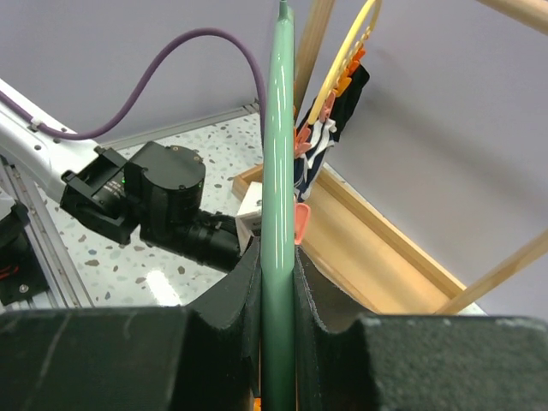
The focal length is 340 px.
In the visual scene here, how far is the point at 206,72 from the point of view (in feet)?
3.196

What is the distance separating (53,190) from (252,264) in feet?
1.035

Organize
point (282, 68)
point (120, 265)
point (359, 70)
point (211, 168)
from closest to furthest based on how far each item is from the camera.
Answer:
point (282, 68)
point (120, 265)
point (359, 70)
point (211, 168)

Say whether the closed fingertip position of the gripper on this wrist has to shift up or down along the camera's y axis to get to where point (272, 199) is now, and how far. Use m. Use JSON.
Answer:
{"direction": "up", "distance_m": 0.022}

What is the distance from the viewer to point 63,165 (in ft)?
1.086

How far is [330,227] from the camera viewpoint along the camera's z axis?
849 mm

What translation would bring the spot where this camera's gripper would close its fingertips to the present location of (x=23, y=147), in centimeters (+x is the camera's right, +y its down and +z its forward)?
(-24.8, -7.9, 17.3)

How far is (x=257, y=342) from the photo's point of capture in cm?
9.8

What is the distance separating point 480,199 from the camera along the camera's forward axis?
70.8 centimetres

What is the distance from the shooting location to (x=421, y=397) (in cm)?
2.9

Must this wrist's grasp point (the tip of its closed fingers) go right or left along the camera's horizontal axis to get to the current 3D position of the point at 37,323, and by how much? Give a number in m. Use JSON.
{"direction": "left", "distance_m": 0.023}

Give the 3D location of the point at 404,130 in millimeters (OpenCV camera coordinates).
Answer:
(290, -188, 787)

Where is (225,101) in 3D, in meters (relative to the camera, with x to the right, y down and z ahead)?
(-0.181, -0.359, 1.104)

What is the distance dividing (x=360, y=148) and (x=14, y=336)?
0.924 meters

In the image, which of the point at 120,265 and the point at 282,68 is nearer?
the point at 282,68

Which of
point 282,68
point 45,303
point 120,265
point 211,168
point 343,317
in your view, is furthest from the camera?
point 211,168

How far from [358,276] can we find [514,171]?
1.235 feet

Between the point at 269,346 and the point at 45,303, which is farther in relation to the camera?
the point at 45,303

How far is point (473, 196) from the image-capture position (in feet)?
2.353

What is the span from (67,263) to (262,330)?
2.229 feet

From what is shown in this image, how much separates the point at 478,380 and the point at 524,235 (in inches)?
31.17

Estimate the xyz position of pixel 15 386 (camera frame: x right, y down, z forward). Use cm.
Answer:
(-2.3, 1.6, 2.9)

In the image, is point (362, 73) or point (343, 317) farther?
point (362, 73)

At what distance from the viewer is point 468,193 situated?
2.375ft

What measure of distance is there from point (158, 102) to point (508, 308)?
1026 millimetres

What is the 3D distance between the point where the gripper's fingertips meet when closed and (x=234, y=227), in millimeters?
217

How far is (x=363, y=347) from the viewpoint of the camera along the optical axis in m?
0.036
